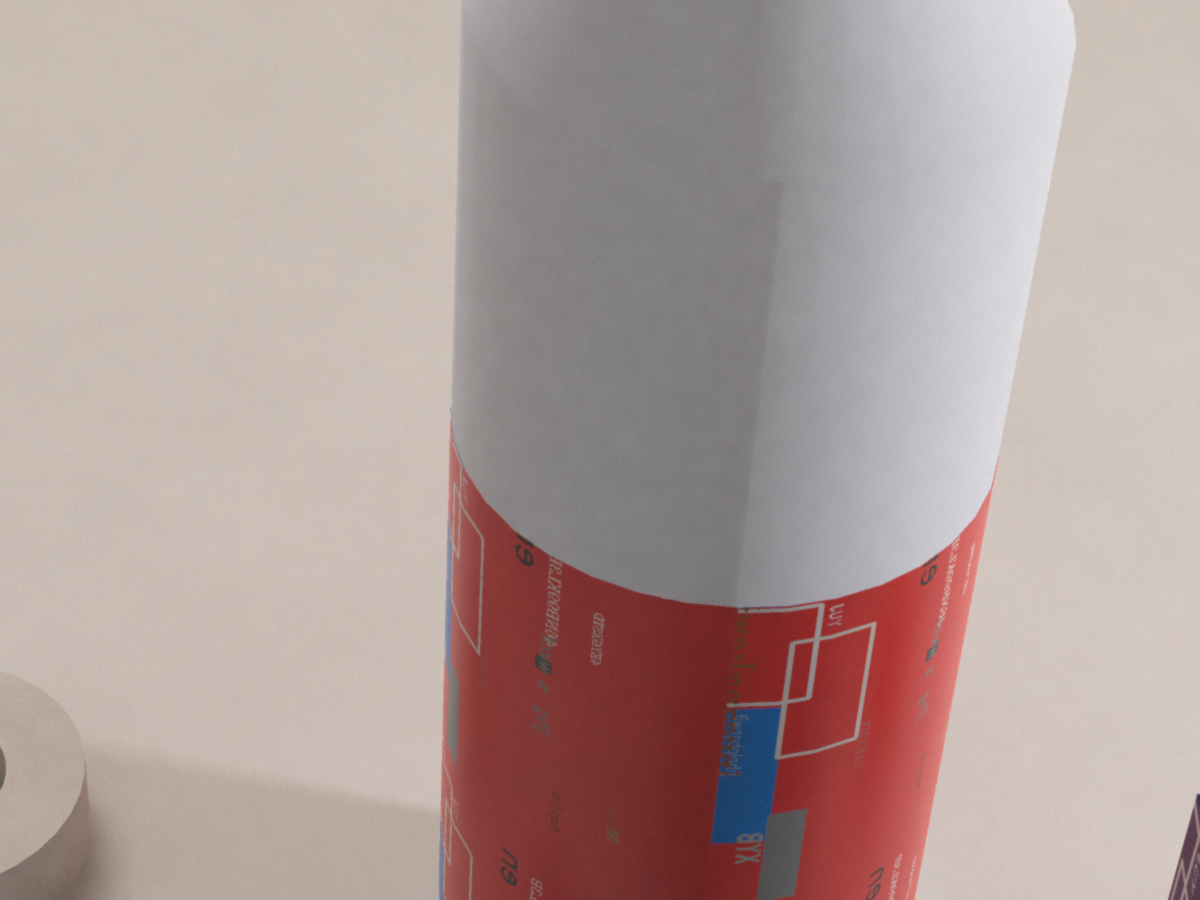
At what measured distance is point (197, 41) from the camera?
819 mm

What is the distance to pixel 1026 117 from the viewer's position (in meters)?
0.391

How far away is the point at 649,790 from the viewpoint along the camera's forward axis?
17.94 inches

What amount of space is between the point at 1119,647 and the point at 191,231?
0.266 meters

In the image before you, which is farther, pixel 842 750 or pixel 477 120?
pixel 842 750

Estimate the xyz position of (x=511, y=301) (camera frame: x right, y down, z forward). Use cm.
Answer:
(-1.3, -2.1, 41.3)

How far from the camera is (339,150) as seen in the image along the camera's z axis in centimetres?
78.1

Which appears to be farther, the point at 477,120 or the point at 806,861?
the point at 806,861

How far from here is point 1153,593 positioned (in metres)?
0.664

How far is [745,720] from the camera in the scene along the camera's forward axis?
1.456 feet

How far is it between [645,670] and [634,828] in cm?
3.6

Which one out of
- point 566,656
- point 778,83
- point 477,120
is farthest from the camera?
point 566,656

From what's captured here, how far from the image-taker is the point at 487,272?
41.6cm

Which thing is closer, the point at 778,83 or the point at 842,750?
the point at 778,83

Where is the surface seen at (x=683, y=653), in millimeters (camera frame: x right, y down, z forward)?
(13, 31, 435)

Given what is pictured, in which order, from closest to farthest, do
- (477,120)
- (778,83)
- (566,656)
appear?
(778,83), (477,120), (566,656)

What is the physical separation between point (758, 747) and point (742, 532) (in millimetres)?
46

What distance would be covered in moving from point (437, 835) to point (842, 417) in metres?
0.219

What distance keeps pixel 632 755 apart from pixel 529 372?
0.071 metres

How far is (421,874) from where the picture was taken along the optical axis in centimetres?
58.8

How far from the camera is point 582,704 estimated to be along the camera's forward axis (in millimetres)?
449

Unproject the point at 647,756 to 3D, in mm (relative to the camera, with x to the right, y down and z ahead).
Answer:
(7, 48, 451)

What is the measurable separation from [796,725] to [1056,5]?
11.9 cm
